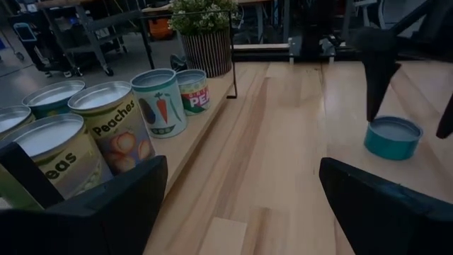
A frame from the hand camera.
Question: If I wanted my jaws lined up with the short teal can at 393,133, how far would I slide sideways? (Unit: inches) Roughly is fine. Leave out the unit. Positive means right.
Answer: +9

Question: to point at the tall can at 191,78 how must the gripper move in left right and up down
(Unit: inches) Roughly is fine. Leave out the unit. Positive means right and up.
Answer: [-3, +0]

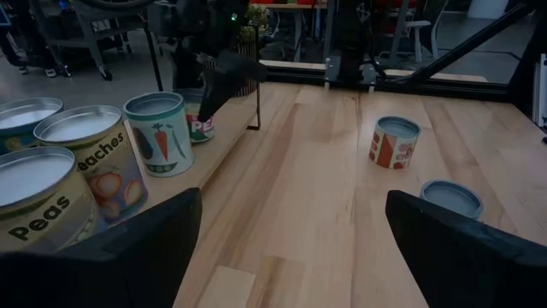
Question: If I wanted my jaws lined up with the short teal can at 23,112, how far would I slide sideways? (Unit: inches) Roughly is fine. Leave out the unit. Use signs: + is right.
Answer: -10

Question: to point at the tan can at 49,217 how must the gripper move in left right and up down
(Unit: inches) Roughly is fine. Leave out the unit. Use signs: + is right and up.
Answer: [-6, -2]

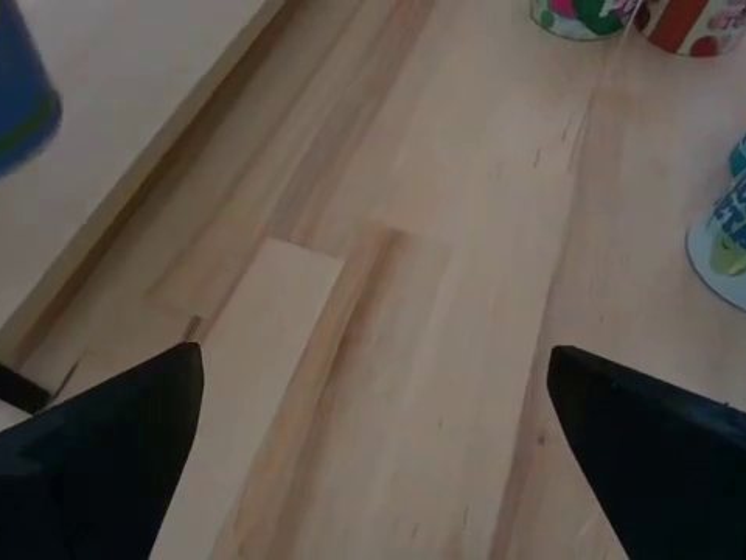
Question: If I wanted my jaws lined up with the can at 695,28, how far would I slide sideways? (Unit: inches) Roughly is fine. Leave out the unit. Use signs: + is right.
Answer: +8

